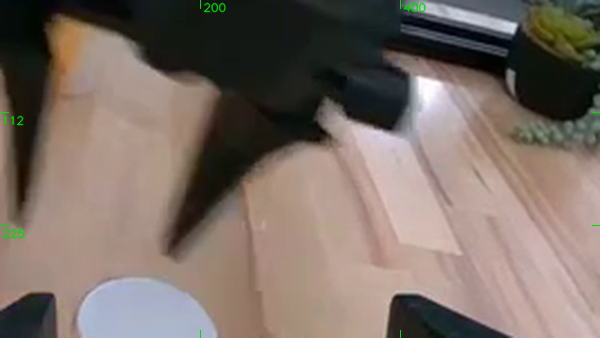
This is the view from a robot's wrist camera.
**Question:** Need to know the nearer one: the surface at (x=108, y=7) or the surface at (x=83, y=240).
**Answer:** the surface at (x=108, y=7)

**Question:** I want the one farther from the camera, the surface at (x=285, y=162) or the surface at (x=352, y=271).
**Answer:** the surface at (x=285, y=162)

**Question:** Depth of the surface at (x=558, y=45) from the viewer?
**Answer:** 65.9 cm

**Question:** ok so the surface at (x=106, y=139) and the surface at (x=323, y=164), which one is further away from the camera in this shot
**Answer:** the surface at (x=323, y=164)

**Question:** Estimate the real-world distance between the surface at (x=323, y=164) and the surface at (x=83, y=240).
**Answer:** 19.2 cm

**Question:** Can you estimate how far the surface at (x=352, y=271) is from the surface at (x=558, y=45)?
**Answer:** 35.2 cm

